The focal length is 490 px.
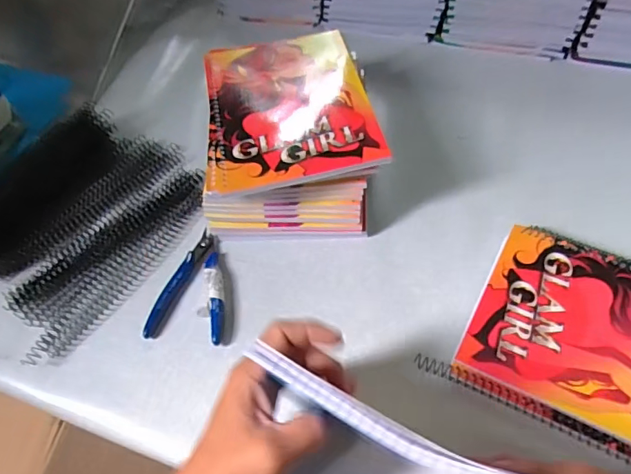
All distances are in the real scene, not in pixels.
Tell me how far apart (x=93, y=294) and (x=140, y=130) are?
21.6 cm

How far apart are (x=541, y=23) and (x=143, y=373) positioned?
0.57 m

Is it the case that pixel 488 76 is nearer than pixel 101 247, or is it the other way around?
pixel 101 247

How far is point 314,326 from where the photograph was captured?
0.32m

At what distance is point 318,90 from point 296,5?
0.28 meters

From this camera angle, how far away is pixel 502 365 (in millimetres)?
371

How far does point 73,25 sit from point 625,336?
121.4cm

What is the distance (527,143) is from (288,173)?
0.923 feet

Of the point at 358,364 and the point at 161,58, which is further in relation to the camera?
the point at 161,58

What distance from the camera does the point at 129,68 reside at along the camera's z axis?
0.66 metres

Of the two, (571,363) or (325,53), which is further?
(325,53)

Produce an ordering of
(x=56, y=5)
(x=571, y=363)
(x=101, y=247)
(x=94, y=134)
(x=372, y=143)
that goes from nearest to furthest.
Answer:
1. (x=571, y=363)
2. (x=372, y=143)
3. (x=101, y=247)
4. (x=94, y=134)
5. (x=56, y=5)

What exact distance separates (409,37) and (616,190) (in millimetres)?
327

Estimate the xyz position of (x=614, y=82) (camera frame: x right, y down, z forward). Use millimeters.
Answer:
(356, -184, 581)

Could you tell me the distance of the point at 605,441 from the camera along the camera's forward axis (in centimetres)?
33.8

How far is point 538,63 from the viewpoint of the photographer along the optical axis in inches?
23.88

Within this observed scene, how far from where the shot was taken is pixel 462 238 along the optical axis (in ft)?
1.50

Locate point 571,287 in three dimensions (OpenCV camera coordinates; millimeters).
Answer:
(210, 41, 400)

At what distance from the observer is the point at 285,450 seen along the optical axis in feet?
0.88

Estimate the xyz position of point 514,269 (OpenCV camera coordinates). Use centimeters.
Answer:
(17.0, 2.8, 41.8)

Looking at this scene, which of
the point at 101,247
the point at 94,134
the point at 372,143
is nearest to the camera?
the point at 372,143

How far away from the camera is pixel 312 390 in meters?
0.24

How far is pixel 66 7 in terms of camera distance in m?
1.08
